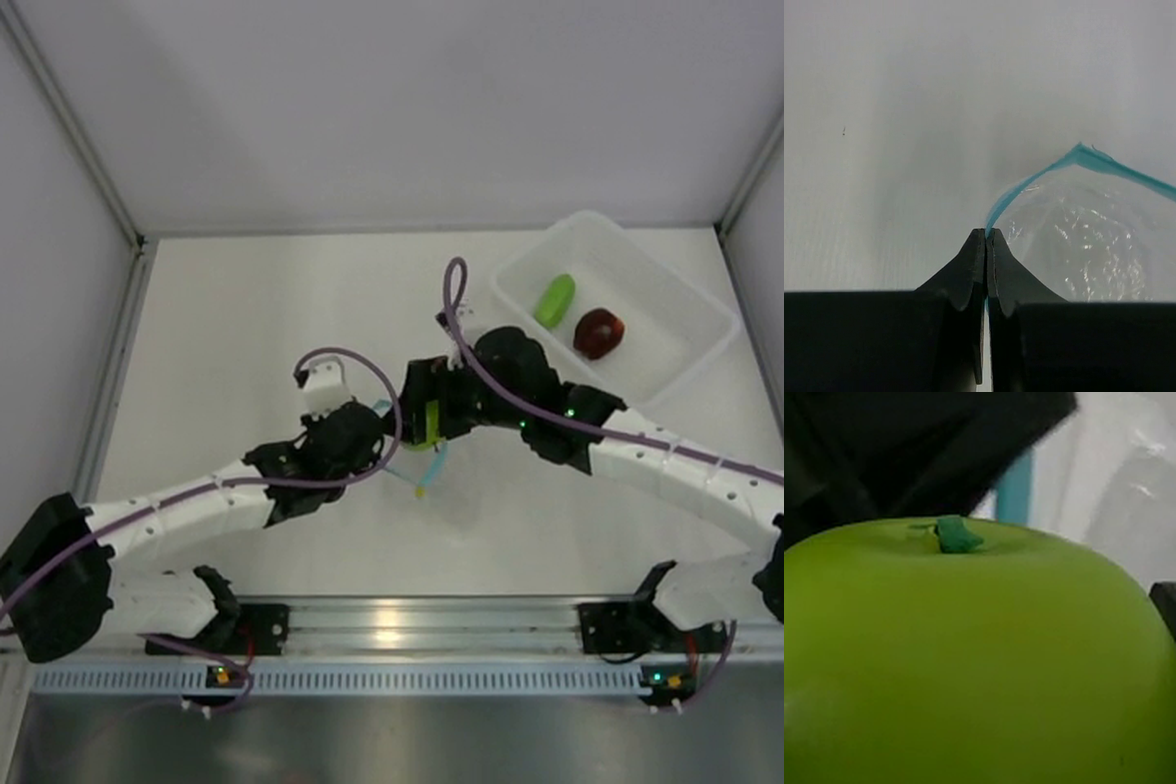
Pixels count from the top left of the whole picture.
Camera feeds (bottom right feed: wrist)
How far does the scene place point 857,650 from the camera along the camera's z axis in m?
0.091

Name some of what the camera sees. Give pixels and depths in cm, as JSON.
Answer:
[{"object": "green apple", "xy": [950, 685], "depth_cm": 8.9}]

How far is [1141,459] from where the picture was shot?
32.3cm

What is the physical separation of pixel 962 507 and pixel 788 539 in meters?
0.064

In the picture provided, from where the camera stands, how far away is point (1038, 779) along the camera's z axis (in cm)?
8.7

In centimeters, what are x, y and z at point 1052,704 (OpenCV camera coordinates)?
(0.8, 1.3, 9.1)

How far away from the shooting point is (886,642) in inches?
3.60

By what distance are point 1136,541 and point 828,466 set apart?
0.185 metres

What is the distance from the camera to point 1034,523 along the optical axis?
13.99 inches

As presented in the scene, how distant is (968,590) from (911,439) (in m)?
0.110

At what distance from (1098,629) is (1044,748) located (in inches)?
0.78

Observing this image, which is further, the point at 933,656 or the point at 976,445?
the point at 976,445

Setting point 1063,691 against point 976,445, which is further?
point 976,445

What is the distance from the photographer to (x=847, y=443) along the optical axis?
185mm

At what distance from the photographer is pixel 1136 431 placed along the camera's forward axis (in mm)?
324

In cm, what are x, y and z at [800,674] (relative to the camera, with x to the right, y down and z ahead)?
(-2.1, 1.0, 9.1)

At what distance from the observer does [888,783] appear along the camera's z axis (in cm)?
8.5
